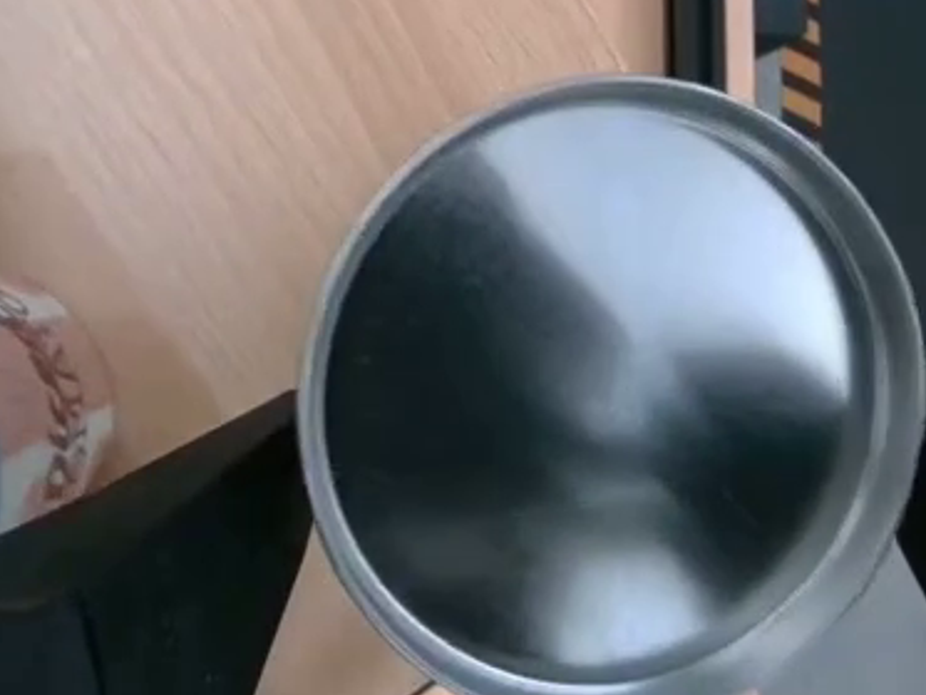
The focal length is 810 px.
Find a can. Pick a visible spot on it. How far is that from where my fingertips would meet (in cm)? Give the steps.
Where the fingertips would meet: at (610, 416), depth ≈ 10.9 cm
Can: at (614, 390), depth ≈ 9.4 cm
Forward = object depth − fingertip depth = 9.4 − 10.9 = -1.5 cm
Right of the fingertips ≈ -0.1 cm
Down from the fingertips ≈ -0.6 cm
Distance = √(forward² + right² + down²) = √((-1.5)² + (-0.1)² + (-0.6)²) = 1.6 cm
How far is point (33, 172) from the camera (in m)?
0.162
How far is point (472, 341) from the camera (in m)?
0.092
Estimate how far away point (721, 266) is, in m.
0.096
